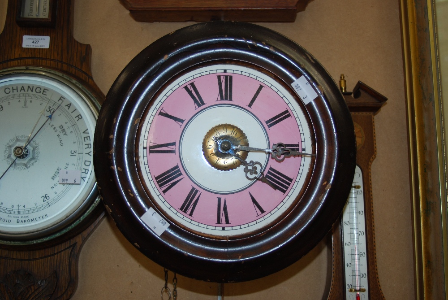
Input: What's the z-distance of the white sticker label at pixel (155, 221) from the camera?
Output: 72.1 centimeters.
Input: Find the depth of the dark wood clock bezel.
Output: 71.3 centimeters.
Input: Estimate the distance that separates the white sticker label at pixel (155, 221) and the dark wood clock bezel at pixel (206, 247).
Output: 6.9 centimeters.
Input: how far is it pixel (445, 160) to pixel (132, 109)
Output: 43.5 centimeters.
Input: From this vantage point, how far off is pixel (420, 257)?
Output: 83.7 centimeters.
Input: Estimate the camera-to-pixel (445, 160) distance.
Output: 84.1 centimeters.
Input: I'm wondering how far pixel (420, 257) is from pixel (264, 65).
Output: 34.6 centimeters.
